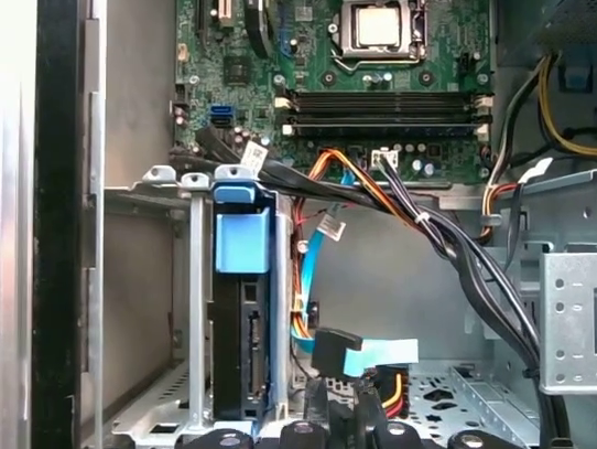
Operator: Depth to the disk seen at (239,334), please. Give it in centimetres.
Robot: 19.9 cm from the camera.
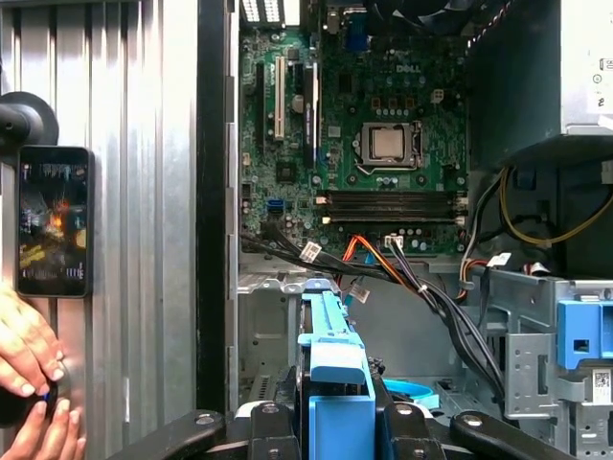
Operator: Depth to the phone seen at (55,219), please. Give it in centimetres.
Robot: 40.9 cm from the camera.
